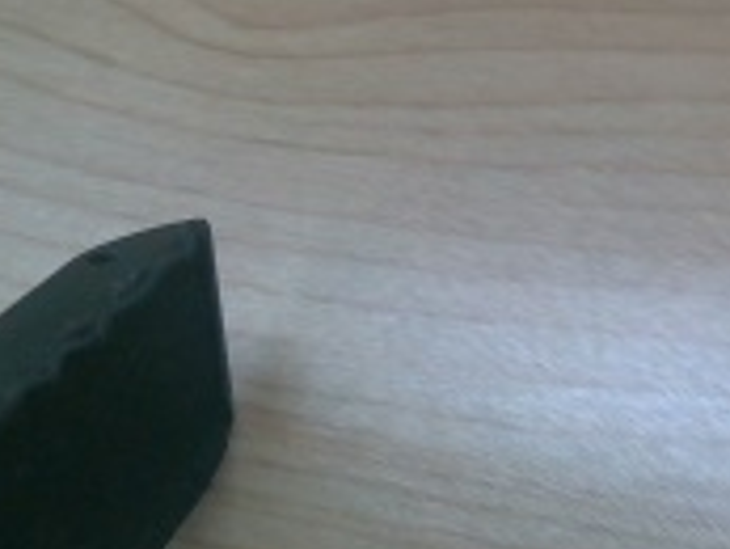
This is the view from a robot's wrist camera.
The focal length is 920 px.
What's the camera depth reading for the point at (116, 542)? Measure in mm.

78

What's the camera depth reading for the point at (229, 107)? Measure in mm.

123

What's the camera depth reading for the point at (643, 538)? Measure in mm.

92

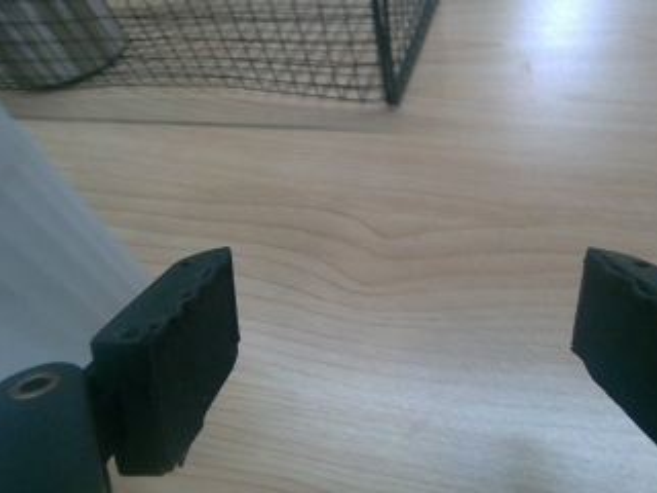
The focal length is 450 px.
What's the camera depth reading for the point at (54, 77)? Measure in mm.

340

What's the camera depth reading for the point at (604, 72)? Measure in mm.

230

What's the camera depth reading for the point at (629, 70)? Measure in mm.

226

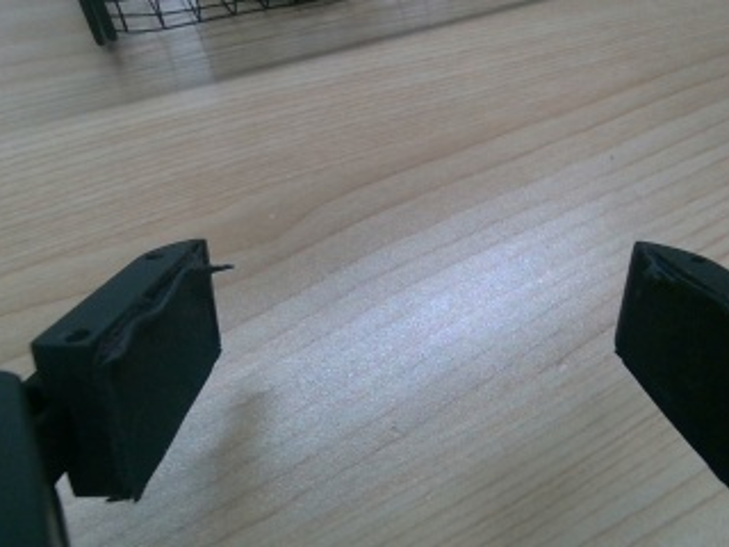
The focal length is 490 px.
What's the camera depth reading for the point at (716, 283)? Measure in mm.

66

What's the camera depth reading for the point at (406, 64)? Measure in mm.

189

What's the camera depth reading for the point at (390, 55)? Measure in mm.

191

